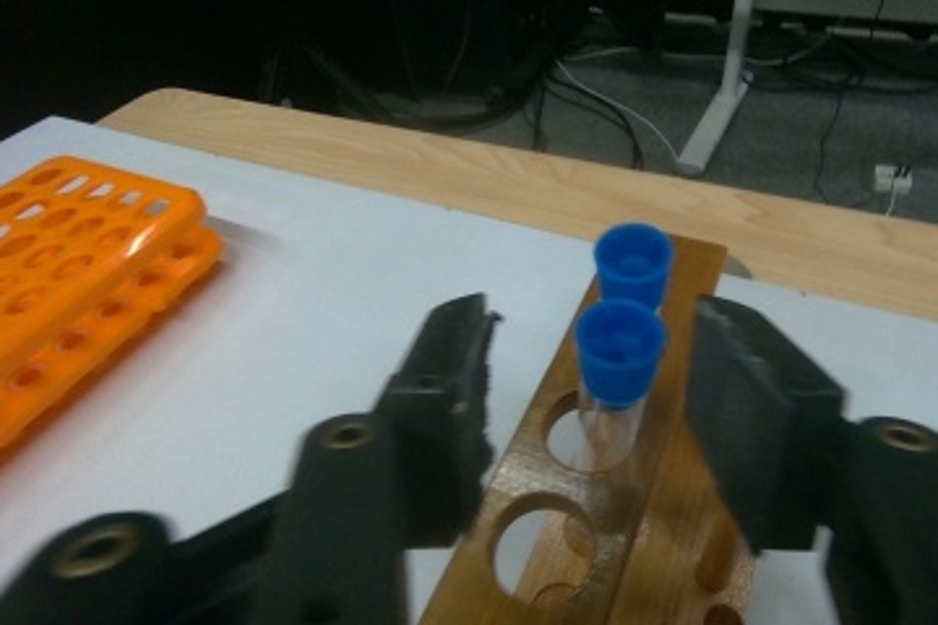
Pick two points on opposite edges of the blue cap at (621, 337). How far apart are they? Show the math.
Actual size ≈ 2.0 cm
Edges: (621, 300), (621, 404)
Apparent size = 404 − 300 = 104 px
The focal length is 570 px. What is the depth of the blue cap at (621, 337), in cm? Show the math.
Distance from the camera = focal length × actual size / apparent size = 570 × 2.0 / 104 = 11.0 cm
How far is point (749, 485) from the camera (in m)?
0.08
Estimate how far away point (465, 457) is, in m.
0.08
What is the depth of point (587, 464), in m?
0.13
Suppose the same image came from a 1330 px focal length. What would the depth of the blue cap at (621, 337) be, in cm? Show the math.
Distance from the camera = focal length × actual size / apparent size = 1330 × 2.0 / 104 = 25.6 cm
